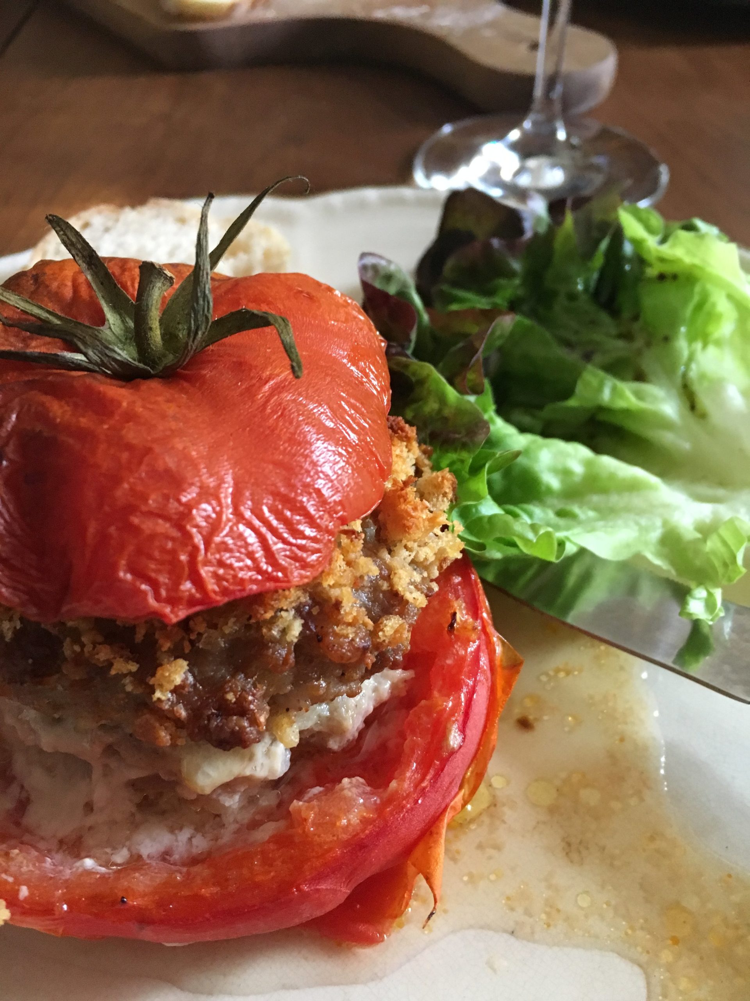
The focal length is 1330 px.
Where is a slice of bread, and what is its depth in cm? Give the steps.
Position in the image: (169, 236)
Edges: (43, 236), (289, 248)
Size in the image = sqrt((289 - 43)^2 + (248 - 236)^2) = 246 px
Physical size ≈ 6.3 cm
Distance = focal length * physical size / size in the image = 1330 * 6.3 / 246 = 34.1 cm
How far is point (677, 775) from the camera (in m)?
0.25
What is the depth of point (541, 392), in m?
0.31
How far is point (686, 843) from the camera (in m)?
0.25
